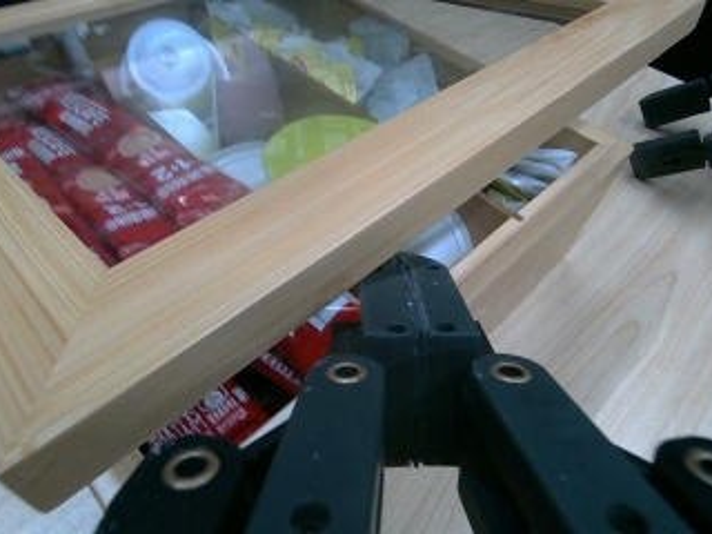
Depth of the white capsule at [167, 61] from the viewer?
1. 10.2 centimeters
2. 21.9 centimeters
2

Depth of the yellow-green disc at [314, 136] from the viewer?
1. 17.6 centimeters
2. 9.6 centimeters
1

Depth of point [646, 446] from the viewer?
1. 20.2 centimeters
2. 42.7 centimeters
1

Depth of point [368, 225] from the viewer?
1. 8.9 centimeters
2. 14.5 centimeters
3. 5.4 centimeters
1

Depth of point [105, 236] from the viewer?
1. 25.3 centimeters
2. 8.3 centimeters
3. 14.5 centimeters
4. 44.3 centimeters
3

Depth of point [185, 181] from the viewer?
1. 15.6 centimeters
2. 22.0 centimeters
1

